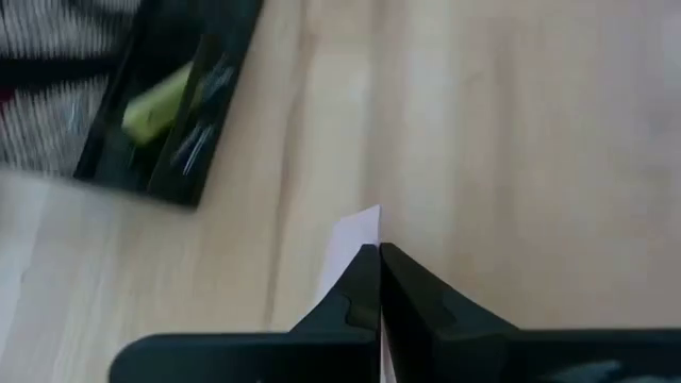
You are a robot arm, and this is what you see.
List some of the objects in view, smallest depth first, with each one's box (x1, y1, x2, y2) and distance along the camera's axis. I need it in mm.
1. yellow highlighter: [122, 62, 201, 146]; 190 mm
2. black plastic tray: [74, 0, 262, 206]; 203 mm

